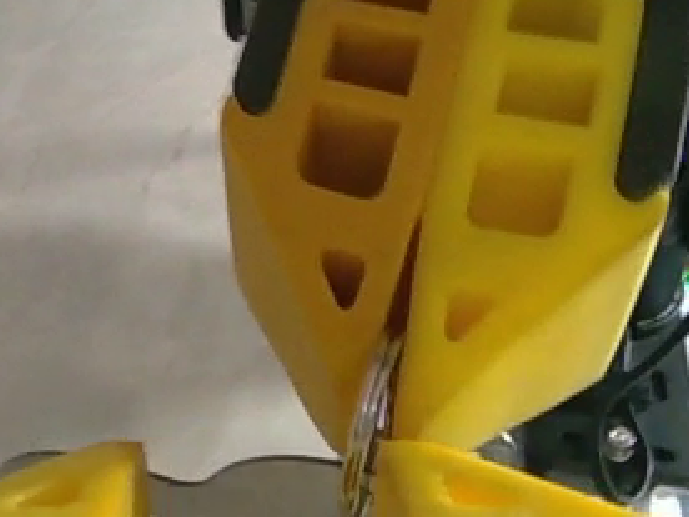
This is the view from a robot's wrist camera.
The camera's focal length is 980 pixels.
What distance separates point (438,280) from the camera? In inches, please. 4.1
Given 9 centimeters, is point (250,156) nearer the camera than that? no
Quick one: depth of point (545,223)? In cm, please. 11.2
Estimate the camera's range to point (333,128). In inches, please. 4.4
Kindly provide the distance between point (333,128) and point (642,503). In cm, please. 34.5
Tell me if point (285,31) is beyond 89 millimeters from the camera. yes
